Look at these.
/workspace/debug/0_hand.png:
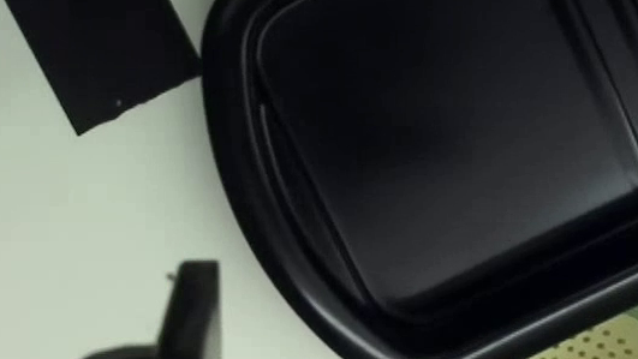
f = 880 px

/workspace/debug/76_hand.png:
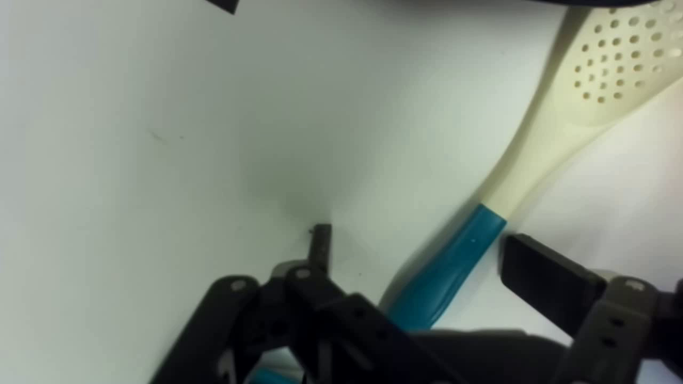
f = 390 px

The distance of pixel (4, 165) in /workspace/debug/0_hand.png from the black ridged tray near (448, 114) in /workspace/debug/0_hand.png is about 155mm.
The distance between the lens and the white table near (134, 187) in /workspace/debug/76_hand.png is 172mm.
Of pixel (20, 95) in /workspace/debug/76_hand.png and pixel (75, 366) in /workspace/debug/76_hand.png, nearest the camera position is pixel (20, 95) in /workspace/debug/76_hand.png.
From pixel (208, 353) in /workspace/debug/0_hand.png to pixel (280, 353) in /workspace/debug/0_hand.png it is 193mm.
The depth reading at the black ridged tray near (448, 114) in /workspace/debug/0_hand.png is 303mm.
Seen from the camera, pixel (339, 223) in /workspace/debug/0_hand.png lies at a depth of 305mm.
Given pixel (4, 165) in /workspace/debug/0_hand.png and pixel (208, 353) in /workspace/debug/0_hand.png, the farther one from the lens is pixel (4, 165) in /workspace/debug/0_hand.png.
